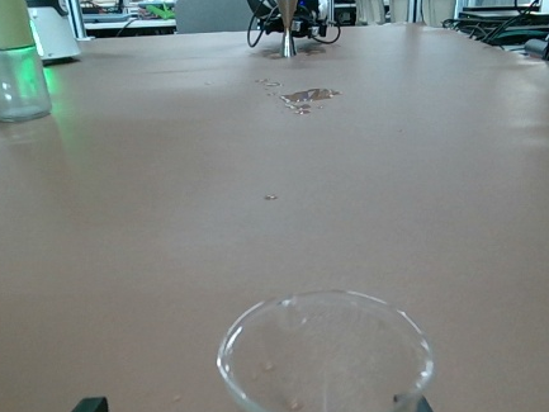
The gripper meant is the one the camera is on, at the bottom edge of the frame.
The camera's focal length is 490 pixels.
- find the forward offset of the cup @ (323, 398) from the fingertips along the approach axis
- 1.6cm
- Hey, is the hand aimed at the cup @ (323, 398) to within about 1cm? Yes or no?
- no
